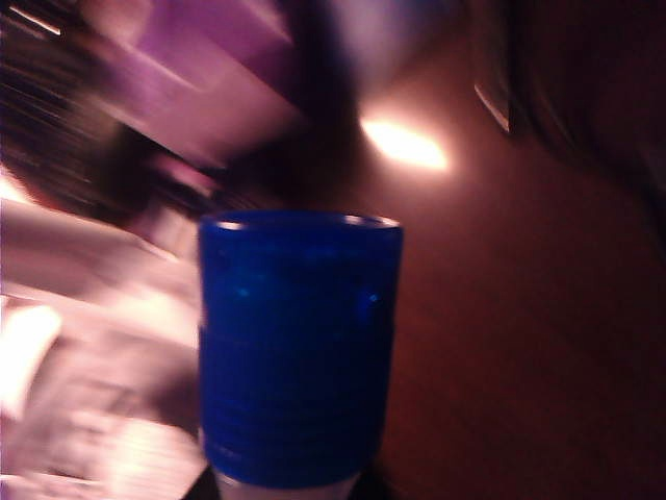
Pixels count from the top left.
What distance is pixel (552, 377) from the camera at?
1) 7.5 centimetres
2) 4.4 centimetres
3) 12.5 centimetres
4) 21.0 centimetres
4
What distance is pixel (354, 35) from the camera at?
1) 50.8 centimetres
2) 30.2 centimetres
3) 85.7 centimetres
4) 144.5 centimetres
2
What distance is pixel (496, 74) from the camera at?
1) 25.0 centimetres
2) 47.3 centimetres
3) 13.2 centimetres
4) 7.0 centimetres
1
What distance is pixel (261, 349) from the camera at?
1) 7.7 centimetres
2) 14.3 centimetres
1
